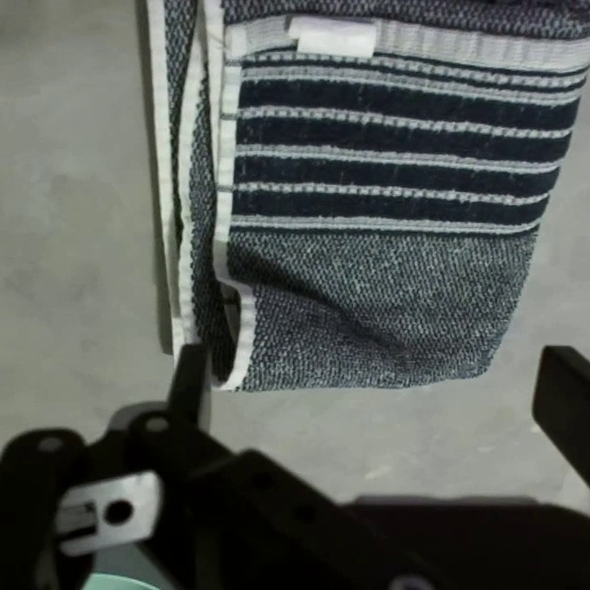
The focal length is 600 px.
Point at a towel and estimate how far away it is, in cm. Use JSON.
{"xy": [365, 117], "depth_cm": 29.3}
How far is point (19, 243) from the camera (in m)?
0.34
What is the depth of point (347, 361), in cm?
33.1
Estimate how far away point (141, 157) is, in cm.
32.8
